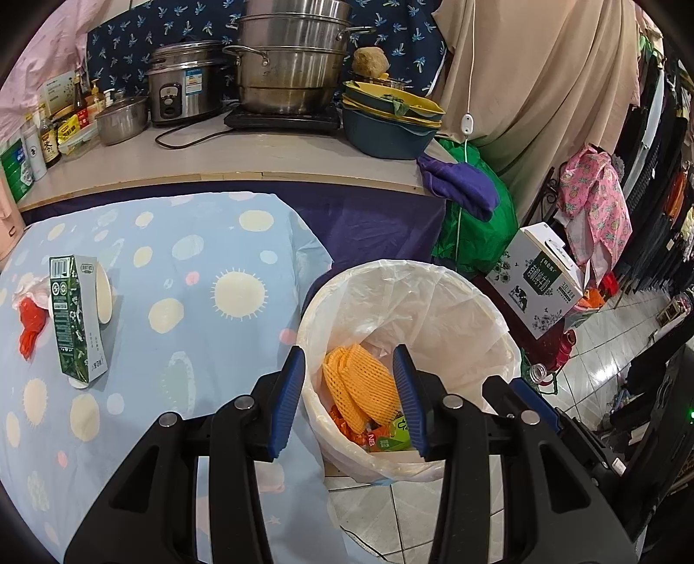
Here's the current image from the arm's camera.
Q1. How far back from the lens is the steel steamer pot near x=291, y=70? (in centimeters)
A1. approx. 44.1 cm

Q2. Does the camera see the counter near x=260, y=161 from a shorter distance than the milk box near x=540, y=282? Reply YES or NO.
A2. YES

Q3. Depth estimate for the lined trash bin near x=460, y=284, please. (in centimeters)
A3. approx. 32.5 cm

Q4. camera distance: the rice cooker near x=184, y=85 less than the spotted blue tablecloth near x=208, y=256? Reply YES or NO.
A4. NO

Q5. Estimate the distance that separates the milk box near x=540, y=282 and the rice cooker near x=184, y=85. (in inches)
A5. approx. 44.4 in

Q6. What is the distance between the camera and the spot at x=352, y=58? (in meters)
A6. approx. 0.584 m

